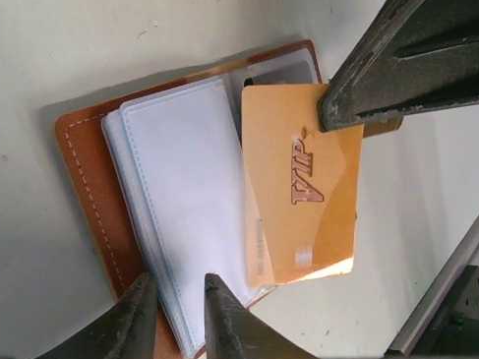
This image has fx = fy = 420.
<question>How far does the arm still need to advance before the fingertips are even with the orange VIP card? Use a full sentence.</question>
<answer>The fingertips would draw even with the orange VIP card after a forward move of 5.8 cm.</answer>
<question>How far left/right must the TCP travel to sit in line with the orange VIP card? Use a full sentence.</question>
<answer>I need to move sideways to line up with the orange VIP card, and the move is 5.2 cm to the right.</answer>
